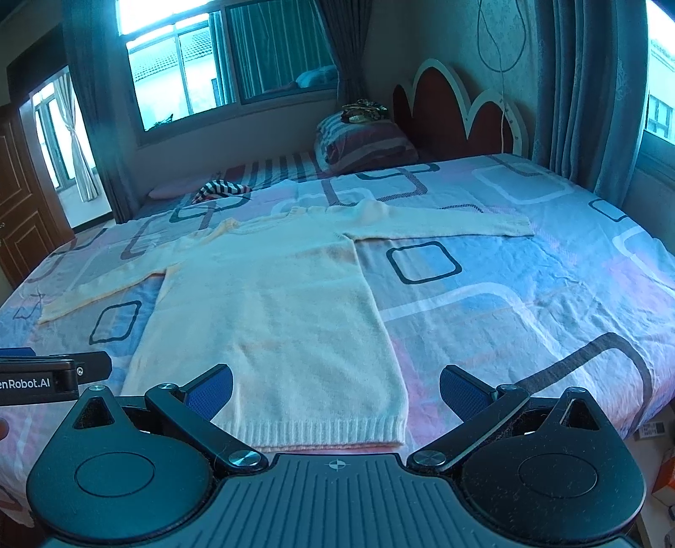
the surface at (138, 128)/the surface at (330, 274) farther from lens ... The surface at (138, 128).
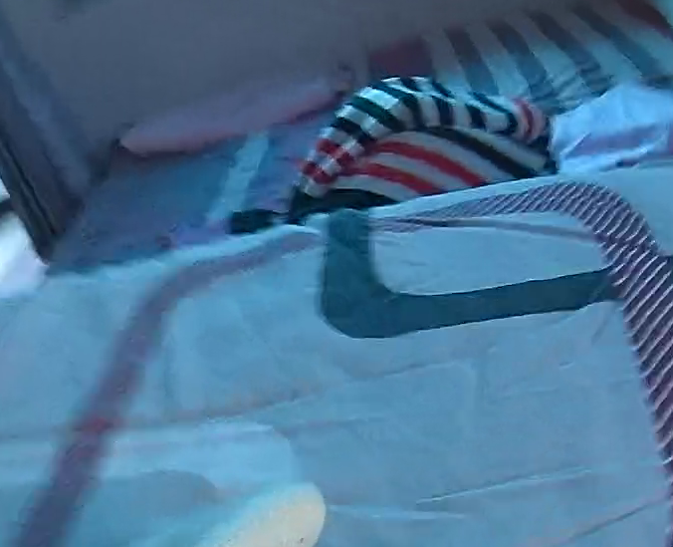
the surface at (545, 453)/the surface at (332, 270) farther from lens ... The surface at (332, 270).
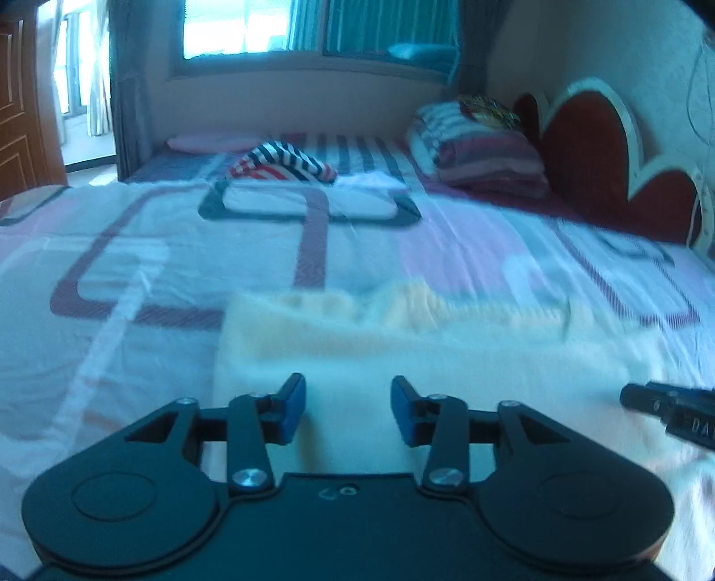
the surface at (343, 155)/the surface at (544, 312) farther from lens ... The surface at (343, 155).
